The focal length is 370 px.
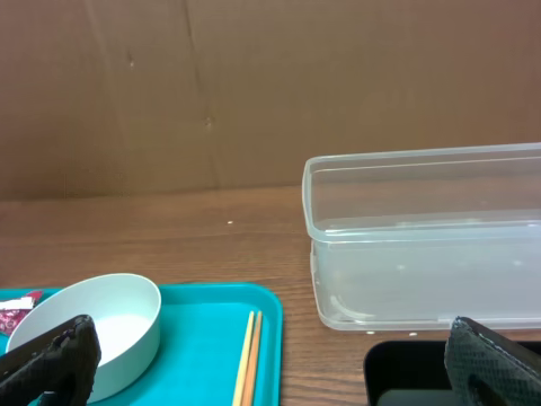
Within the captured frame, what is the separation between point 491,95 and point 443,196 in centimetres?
21.3

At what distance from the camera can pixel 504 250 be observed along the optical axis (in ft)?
1.16

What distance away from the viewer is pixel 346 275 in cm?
35.0

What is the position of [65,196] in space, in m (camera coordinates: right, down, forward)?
(-0.389, -0.012, 0.692)

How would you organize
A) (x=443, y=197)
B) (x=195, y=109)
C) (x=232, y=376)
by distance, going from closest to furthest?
(x=232, y=376) < (x=443, y=197) < (x=195, y=109)

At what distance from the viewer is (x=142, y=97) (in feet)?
1.93

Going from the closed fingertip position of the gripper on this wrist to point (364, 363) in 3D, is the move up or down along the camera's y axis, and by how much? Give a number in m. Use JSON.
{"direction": "down", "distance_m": 0.078}

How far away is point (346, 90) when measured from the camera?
0.56m

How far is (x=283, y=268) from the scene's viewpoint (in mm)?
429

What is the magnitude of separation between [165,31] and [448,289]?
507 mm

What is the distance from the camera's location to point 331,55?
1.764 feet

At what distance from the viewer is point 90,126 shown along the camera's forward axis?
24.39 inches

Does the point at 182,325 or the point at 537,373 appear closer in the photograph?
the point at 537,373

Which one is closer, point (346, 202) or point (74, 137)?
point (346, 202)

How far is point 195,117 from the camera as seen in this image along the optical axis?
599 millimetres

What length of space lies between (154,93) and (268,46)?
0.20 m

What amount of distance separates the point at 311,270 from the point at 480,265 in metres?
0.17

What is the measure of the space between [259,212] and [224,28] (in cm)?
27.5

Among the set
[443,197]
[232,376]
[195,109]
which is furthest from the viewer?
[195,109]

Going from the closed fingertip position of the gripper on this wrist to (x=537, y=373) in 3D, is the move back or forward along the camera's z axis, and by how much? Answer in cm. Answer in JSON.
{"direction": "back", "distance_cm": 3.1}

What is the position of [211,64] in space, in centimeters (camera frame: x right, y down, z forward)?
(-9.0, -21.1, 55.7)

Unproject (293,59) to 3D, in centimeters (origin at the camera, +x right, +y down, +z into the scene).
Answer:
(3.5, -21.5, 54.4)

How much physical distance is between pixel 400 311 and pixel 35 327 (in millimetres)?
330

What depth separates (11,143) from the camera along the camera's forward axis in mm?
648

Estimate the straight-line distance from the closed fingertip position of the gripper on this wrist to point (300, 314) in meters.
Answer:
0.28

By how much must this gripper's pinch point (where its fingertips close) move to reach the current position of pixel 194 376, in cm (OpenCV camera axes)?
(-6.3, 11.0, 21.1)

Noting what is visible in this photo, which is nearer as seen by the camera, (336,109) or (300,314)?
(300,314)
